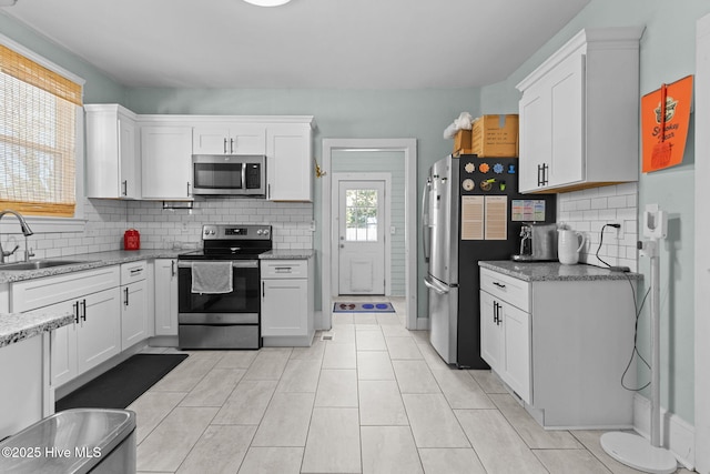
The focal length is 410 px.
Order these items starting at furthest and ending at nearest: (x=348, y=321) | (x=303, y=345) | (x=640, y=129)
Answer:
(x=348, y=321)
(x=303, y=345)
(x=640, y=129)

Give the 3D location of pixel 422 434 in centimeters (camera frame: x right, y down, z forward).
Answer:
(37, 109, 225)

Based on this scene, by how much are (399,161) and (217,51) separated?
3605 millimetres

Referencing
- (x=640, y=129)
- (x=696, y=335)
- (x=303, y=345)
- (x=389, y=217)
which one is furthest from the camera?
(x=389, y=217)

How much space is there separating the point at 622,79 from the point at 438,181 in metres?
1.50

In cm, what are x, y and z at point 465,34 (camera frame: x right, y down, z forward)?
(87, -158, 321)

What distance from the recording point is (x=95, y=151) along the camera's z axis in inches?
145

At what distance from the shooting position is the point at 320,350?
3.78m

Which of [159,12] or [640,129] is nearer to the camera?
[640,129]

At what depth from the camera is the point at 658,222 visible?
79.1 inches

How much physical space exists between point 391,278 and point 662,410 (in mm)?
4609

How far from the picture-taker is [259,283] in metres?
3.77

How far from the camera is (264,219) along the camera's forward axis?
4.37 metres

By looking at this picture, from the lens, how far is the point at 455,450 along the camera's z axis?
2098 millimetres

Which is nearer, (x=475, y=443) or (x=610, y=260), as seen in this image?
(x=475, y=443)

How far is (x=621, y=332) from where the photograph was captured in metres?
2.31

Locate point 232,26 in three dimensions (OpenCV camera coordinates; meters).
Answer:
(-0.92, -1.58, 3.07)

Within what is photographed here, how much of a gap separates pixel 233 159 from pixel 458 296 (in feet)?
8.02

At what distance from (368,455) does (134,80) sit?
4.17 metres

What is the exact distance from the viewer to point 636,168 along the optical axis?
233cm

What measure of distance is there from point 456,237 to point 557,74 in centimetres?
131

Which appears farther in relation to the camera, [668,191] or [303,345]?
[303,345]

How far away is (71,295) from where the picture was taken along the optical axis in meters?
2.71
